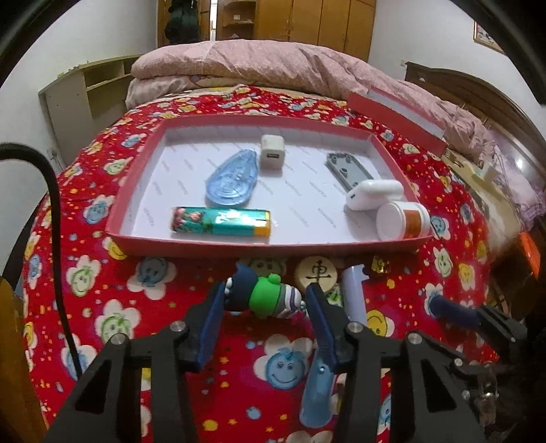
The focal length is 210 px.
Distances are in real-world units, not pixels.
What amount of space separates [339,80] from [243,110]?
1.731 ft

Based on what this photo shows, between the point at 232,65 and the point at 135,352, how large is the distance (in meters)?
0.800

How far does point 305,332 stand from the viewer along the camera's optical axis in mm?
131

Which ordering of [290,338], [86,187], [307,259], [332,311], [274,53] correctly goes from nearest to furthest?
1. [332,311]
2. [290,338]
3. [307,259]
4. [86,187]
5. [274,53]

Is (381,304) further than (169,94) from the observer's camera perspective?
No

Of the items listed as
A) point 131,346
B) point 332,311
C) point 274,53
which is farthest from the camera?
point 274,53

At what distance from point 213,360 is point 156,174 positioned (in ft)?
0.605

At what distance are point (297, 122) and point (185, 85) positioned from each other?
2.012ft

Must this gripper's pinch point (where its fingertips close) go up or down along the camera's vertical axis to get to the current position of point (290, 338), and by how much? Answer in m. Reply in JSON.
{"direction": "down", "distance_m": 0.037}

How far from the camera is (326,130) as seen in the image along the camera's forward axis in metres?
0.241

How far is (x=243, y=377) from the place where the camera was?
0.111 meters

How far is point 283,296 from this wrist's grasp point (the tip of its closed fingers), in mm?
18

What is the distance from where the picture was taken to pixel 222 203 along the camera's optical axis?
0.571 feet

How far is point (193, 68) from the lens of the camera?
535 millimetres

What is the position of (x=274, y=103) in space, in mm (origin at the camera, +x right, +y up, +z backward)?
(23, 284, -394)

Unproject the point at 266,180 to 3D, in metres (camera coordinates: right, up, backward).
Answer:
(0.002, 0.052, -0.203)

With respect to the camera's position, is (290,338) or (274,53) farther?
(274,53)

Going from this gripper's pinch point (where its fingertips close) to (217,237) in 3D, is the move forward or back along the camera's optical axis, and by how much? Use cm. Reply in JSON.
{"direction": "forward", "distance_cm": 3.1}

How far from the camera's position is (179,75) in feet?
1.826

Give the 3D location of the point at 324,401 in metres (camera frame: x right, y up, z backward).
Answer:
(0.036, -0.102, -0.092)

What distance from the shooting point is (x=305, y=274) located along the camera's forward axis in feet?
0.468

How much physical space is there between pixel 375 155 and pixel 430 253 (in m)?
0.148

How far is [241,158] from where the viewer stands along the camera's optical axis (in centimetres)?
20.0

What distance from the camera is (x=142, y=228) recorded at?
0.522ft

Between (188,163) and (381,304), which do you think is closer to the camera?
(381,304)

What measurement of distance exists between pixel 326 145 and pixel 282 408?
28.8 cm

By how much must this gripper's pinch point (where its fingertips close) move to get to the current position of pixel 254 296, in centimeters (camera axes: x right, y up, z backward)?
(-0.5, -0.1, 1.5)
